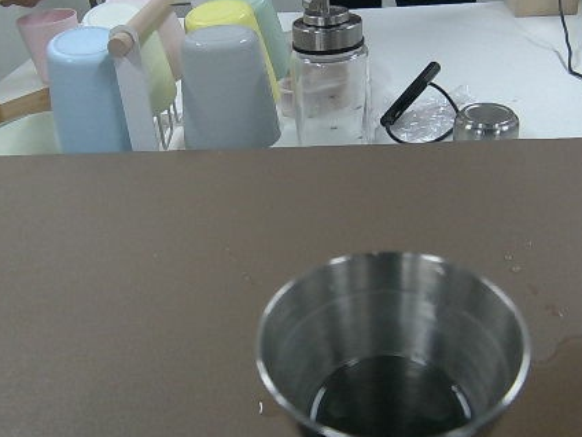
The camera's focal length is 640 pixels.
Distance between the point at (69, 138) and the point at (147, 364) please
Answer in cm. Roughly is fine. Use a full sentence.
The estimated distance from the point at (147, 364) to the point at (69, 138) is 27 centimeters.
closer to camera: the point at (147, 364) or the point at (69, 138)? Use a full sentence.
Of the point at (147, 364) and the point at (69, 138), the shallower in depth is the point at (147, 364).
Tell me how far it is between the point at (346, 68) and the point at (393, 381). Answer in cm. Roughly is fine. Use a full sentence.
From the point at (346, 68) to the point at (393, 381) it is 34 centimeters.
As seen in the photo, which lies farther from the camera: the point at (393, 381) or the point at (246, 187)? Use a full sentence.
Between the point at (246, 187) and the point at (393, 381), the one that lies farther from the camera is the point at (246, 187).
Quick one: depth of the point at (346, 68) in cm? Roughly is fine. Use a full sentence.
The point at (346, 68) lies at roughly 45 centimeters from the camera.
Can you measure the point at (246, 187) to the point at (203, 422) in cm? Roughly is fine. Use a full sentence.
The vector from the point at (246, 187) to the point at (203, 422) has a length of 17 centimeters.
